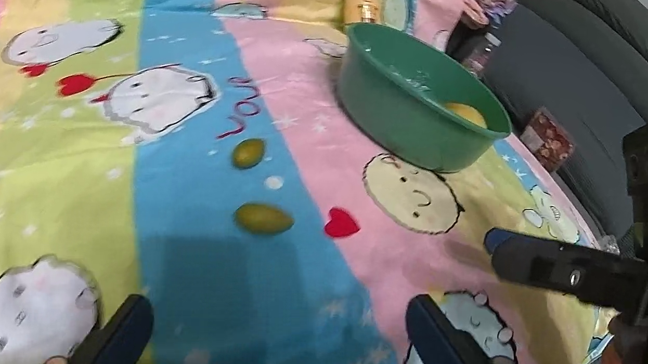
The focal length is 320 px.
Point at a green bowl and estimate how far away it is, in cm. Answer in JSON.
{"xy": [397, 83], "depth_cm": 23.3}
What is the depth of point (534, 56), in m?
0.57
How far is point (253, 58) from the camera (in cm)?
34.3
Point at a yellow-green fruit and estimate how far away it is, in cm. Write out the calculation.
Position in the image: (263, 219)
Endpoints: (235, 218), (292, 218)
Size in the image = 292 - 235 = 57 px
Physical size ≈ 3.4 cm
Depth = focal length * physical size / size in the image = 320 * 3.4 / 57 = 19.1 cm
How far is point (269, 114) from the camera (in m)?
0.28
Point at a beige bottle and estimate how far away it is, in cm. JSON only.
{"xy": [359, 3], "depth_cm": 47.8}
